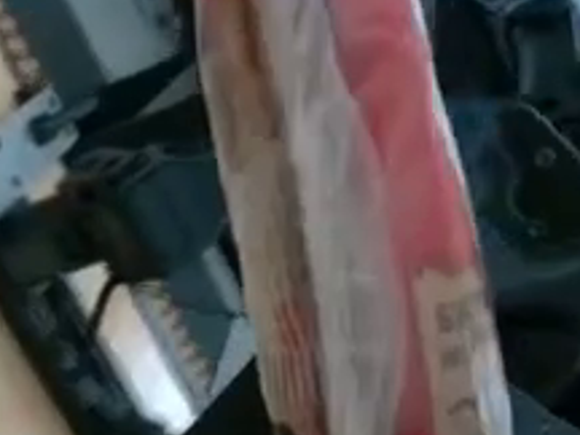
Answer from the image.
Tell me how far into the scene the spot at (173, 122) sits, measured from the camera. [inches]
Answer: 36.1
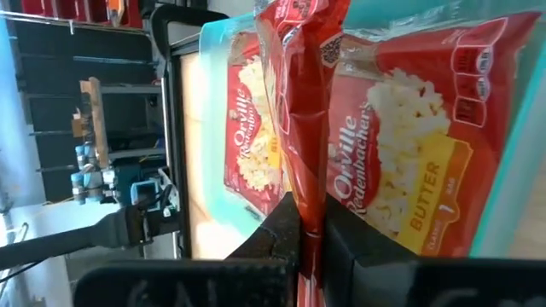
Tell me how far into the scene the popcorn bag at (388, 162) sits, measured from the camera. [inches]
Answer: 5.0
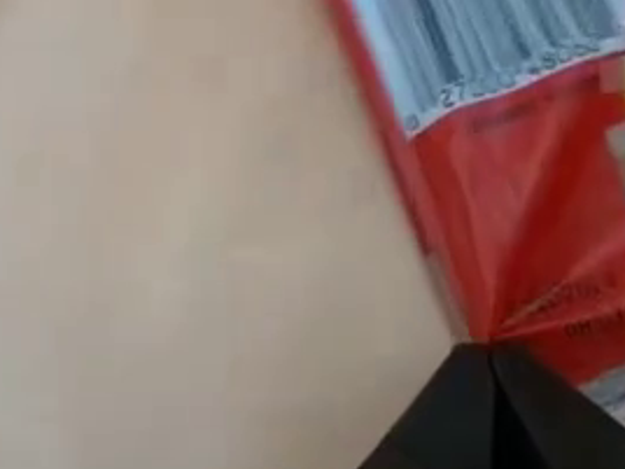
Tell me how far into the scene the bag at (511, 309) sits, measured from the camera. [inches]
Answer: 3.7
